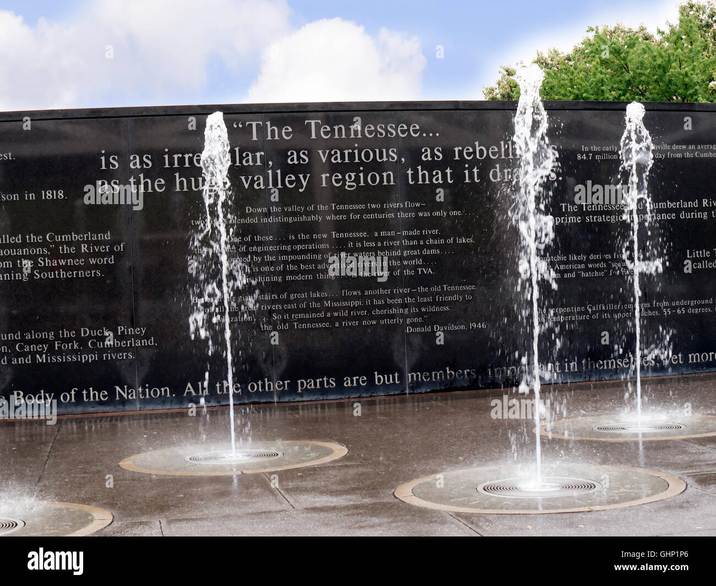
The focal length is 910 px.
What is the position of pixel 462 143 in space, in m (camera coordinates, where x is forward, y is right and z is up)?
(11.32, 1.30, 1.86)

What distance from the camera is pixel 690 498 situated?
18.3ft

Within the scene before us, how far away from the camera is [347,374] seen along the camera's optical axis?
36.3 ft

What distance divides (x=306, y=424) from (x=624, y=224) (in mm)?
5153

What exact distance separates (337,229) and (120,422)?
3.37 meters

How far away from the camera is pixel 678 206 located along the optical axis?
12000mm

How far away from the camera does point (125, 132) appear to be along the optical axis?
35.1ft

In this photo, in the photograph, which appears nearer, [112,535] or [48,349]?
[112,535]

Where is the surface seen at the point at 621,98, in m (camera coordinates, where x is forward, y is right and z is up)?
(33.81, 9.80, 7.25)

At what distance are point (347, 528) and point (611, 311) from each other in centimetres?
740

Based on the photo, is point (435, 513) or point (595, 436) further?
point (595, 436)

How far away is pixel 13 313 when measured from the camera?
1052cm

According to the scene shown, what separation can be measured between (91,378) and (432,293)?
419 cm

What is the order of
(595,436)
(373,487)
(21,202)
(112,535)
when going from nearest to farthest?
1. (112,535)
2. (373,487)
3. (595,436)
4. (21,202)

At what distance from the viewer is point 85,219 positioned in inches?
417

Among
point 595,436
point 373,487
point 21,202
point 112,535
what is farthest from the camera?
point 21,202

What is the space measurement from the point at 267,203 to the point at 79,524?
19.4ft

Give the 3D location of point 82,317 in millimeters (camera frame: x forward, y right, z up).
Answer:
(10617, -3212, -289)

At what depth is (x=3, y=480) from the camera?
7.06 m

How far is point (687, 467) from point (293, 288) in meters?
5.57

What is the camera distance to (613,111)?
11.9 meters

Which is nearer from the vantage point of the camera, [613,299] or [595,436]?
[595,436]

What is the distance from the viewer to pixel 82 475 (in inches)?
282
